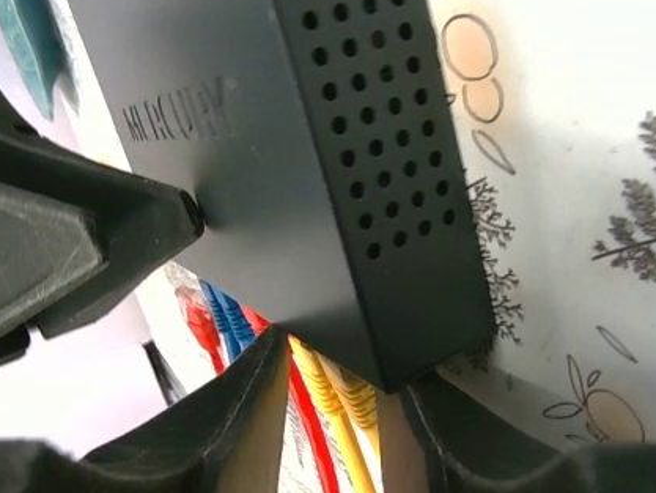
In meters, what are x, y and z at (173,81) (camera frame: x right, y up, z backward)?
(-0.034, 0.037, -0.138)

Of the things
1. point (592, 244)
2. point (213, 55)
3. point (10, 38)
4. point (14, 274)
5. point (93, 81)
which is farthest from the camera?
point (10, 38)

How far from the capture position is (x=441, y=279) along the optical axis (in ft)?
0.34

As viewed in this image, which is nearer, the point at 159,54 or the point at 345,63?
the point at 345,63

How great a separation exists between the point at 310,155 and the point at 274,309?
55 millimetres

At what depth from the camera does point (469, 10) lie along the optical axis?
0.286 feet

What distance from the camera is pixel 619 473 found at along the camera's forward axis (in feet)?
0.11

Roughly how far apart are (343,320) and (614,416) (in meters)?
0.04

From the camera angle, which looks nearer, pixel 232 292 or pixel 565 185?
pixel 565 185

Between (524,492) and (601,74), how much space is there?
5.2cm

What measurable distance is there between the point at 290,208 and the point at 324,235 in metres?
0.01

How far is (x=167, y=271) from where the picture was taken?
41.1 cm

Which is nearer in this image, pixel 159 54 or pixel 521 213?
pixel 521 213

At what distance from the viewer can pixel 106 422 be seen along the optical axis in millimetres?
719

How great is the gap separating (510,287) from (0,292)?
110 millimetres

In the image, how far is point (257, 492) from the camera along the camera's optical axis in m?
0.09

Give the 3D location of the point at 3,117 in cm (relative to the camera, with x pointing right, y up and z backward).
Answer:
(-10.4, 4.1, -19.9)

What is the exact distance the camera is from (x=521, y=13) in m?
0.08

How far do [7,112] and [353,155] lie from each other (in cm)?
15.5

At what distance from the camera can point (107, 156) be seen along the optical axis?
44.7 cm

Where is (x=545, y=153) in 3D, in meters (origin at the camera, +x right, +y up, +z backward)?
(0.030, 0.013, -0.085)

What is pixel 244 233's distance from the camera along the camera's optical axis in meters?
0.14

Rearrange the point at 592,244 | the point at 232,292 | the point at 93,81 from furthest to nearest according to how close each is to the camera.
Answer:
the point at 93,81, the point at 232,292, the point at 592,244
